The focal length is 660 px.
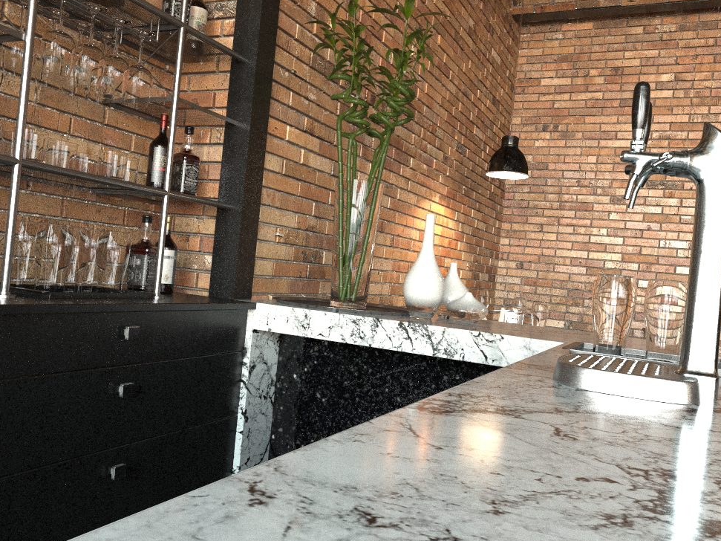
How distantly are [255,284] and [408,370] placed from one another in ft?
2.37

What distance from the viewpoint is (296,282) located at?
2.96 meters

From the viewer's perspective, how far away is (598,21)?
600 centimetres

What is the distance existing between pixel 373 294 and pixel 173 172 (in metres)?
1.55

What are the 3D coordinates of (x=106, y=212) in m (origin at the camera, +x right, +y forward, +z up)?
(-0.95, 2.45, 0.22)

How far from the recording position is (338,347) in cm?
255

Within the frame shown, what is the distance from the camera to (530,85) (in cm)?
624

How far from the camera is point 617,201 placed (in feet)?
19.3

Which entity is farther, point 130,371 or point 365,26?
point 365,26

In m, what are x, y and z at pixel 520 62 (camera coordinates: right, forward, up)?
(1.52, 6.29, 1.99)

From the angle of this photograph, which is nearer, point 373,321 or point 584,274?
point 373,321

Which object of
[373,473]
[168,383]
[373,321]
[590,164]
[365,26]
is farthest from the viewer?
[590,164]

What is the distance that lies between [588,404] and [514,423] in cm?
23

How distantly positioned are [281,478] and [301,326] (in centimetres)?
191

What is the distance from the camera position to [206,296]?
2580 mm

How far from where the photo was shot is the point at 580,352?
1594 mm

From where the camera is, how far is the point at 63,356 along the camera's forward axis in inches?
68.7

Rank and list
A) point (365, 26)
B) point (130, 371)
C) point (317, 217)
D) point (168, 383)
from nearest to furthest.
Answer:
point (130, 371) → point (168, 383) → point (365, 26) → point (317, 217)

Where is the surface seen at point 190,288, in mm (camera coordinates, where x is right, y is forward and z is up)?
(-686, 2652, -73)

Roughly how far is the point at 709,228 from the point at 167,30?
1863 mm

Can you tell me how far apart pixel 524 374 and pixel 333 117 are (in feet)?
7.13

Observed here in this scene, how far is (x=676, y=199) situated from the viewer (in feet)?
18.6

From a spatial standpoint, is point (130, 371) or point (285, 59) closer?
point (130, 371)
